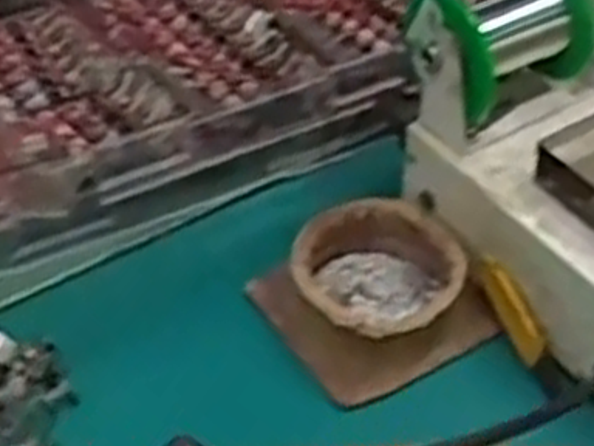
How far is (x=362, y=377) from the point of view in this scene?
53.7 centimetres

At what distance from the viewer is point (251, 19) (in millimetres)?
684

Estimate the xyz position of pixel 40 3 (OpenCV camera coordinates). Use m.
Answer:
(-0.152, -0.131, 0.693)

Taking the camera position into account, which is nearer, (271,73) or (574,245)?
(574,245)

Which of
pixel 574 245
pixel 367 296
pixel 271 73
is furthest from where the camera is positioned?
pixel 271 73

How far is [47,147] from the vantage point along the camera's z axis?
0.592 meters

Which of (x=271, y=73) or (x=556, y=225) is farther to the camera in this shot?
(x=271, y=73)

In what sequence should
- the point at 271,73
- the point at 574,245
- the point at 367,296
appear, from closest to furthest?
1. the point at 574,245
2. the point at 367,296
3. the point at 271,73

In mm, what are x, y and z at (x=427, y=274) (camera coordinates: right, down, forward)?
(67, 27, 580)

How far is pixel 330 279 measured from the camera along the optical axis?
0.581 m

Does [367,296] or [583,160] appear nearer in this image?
[583,160]

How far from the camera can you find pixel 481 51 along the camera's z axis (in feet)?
1.693

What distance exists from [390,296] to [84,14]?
10.49 inches

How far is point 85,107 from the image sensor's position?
2.074ft

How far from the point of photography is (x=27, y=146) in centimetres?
58.9

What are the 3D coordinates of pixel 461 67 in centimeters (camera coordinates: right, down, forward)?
(7.8, -7.3, 52.6)

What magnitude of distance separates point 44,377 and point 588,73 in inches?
12.04

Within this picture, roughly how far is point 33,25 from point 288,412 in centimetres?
29.8

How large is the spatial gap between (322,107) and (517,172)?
166mm

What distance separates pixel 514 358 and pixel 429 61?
0.150 meters

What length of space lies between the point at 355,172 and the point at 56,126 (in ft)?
0.518

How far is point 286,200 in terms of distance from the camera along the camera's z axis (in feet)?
2.109

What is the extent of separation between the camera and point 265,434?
532 mm
